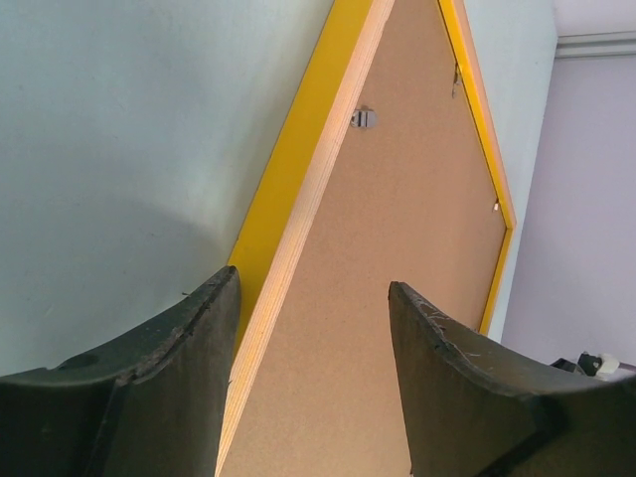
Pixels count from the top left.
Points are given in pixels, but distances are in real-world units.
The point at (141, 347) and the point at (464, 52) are 28.2 centimeters apart.
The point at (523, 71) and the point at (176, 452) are 55.8 centimeters apart.
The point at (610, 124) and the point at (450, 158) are 52.6 centimeters apart.
